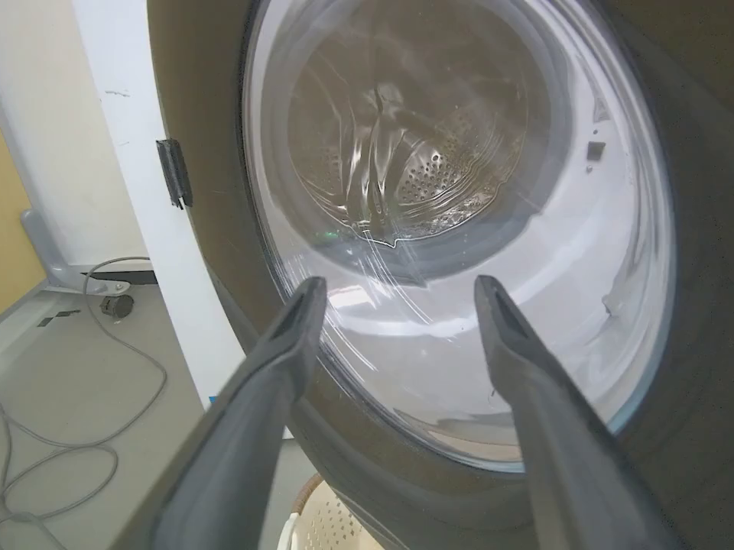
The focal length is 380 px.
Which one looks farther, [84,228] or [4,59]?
[84,228]

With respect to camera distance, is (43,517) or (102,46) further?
(43,517)

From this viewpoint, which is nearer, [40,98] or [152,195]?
[152,195]

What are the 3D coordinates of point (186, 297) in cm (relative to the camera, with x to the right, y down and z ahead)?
(-21.3, 2.6, 46.6)

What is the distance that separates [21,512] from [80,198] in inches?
26.51

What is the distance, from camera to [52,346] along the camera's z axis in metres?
0.894

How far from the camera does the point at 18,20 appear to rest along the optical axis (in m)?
0.737

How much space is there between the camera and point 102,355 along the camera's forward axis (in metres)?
0.860

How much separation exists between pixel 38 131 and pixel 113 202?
20.2 cm

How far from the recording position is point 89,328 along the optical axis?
0.946 meters

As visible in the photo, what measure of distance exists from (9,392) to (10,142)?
53.3 cm

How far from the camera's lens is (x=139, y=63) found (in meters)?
0.332

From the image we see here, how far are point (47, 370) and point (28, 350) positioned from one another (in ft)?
0.364

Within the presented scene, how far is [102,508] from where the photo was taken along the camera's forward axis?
22.90 inches

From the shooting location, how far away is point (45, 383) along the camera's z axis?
2.627ft

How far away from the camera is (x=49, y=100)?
82.2 cm

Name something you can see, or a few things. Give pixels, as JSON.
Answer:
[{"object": "door glass", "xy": [456, 230]}]

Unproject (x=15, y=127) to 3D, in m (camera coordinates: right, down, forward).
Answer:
(-0.764, -0.322, 0.847)
